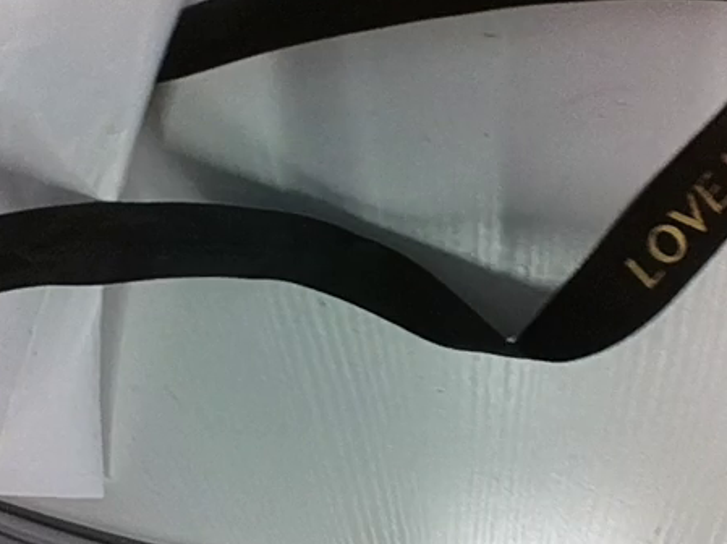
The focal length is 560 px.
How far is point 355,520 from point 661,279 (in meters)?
0.150

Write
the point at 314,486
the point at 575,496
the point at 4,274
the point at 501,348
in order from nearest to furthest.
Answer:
the point at 4,274 → the point at 501,348 → the point at 575,496 → the point at 314,486

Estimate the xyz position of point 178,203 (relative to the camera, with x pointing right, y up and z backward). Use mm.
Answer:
(-51, 20, -149)

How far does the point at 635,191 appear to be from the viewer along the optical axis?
5.20 inches

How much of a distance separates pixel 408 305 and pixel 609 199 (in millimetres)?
63

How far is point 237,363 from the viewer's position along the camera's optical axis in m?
0.189

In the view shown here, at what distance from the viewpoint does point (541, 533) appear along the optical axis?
0.193 m

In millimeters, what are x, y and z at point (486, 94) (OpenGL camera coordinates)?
(30, 44, -132)

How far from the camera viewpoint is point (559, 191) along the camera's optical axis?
0.138 metres

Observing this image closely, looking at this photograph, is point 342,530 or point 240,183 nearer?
point 240,183

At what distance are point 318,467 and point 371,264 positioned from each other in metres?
0.090

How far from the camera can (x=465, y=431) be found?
0.179 metres

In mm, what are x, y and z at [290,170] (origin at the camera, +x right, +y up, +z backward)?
(-20, 28, -152)

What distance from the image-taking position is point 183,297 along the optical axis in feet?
0.594

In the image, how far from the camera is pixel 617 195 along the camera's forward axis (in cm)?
13.4

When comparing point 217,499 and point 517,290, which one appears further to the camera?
point 217,499

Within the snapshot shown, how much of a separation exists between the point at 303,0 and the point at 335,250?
0.225 ft

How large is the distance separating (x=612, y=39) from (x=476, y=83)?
0.036 metres

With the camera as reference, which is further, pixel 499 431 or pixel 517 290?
pixel 499 431

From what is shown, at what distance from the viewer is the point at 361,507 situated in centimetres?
20.7

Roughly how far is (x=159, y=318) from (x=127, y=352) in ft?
0.085

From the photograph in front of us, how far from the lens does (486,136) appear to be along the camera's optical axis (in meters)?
0.136

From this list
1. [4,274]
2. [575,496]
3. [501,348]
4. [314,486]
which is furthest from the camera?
[314,486]
